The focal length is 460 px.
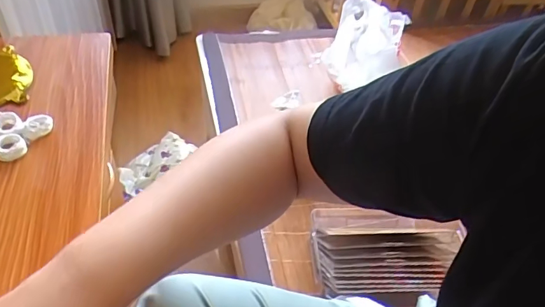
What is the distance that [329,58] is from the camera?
1040mm

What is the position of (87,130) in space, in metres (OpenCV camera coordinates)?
(-0.197, -0.024, 0.487)

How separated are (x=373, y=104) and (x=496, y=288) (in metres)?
0.148

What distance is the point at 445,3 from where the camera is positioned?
133.4 centimetres

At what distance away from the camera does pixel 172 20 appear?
200.3 cm

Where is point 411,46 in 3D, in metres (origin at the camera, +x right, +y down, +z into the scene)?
(0.403, -0.309, 1.323)

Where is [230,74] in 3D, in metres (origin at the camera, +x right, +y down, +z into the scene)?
(-0.101, -0.193, 1.111)

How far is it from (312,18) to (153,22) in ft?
2.394

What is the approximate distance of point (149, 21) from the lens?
6.523ft

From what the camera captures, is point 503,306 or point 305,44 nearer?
point 503,306

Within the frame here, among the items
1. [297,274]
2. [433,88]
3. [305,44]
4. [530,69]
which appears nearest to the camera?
[530,69]

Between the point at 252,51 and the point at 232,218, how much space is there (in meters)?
0.868

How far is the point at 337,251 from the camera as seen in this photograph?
26.20 inches

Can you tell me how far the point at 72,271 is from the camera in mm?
279

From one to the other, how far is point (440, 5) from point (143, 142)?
1.111 metres

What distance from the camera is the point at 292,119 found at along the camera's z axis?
1.392 ft

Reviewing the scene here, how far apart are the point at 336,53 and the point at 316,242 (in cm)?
48.2

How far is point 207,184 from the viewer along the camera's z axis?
0.386m

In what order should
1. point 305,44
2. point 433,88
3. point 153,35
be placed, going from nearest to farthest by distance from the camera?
point 433,88 → point 305,44 → point 153,35

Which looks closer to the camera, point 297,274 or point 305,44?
point 297,274

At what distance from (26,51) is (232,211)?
37.5 cm

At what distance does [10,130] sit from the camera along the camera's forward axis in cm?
46.8
